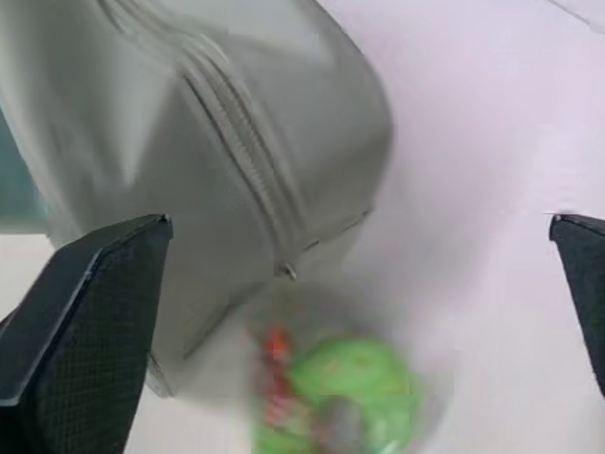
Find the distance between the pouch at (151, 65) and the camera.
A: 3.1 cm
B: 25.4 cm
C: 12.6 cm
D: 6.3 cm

C

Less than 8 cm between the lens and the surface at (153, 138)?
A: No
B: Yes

A

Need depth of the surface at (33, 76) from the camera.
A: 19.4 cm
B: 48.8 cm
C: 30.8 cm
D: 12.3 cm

D

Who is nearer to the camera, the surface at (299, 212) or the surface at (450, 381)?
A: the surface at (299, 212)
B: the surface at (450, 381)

A

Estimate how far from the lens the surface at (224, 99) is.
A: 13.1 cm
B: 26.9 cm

A

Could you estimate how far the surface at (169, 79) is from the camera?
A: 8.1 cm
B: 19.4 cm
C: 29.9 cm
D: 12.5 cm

D

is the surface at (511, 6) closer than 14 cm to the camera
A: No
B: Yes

A

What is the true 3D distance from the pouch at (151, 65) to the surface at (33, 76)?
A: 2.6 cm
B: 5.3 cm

A

